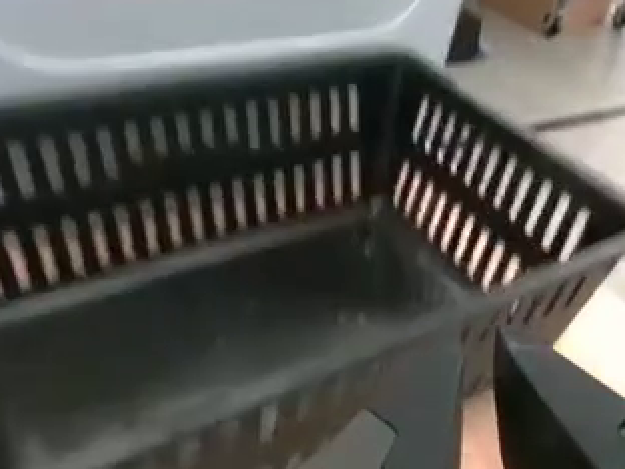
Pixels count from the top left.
Say whether the spot at pixel (527, 447) is located less than 0.04 m from the camera that shot this. Yes or no? No.
Of the two, the spot at pixel (351, 171) and the spot at pixel (603, 127), which is closest to the camera? The spot at pixel (351, 171).
How far would I have to move to get from the spot at pixel (339, 463) to the spot at pixel (29, 47) in a straight line? Give it in metres. No need to be exact. 0.15 m.
What's the distance to the spot at pixel (29, 47) from the camera position? Give it in metres. No need to be exact. 0.17 m.
I need to know which of the spot at pixel (339, 463) and the spot at pixel (107, 99) is farther from the camera. The spot at pixel (107, 99).
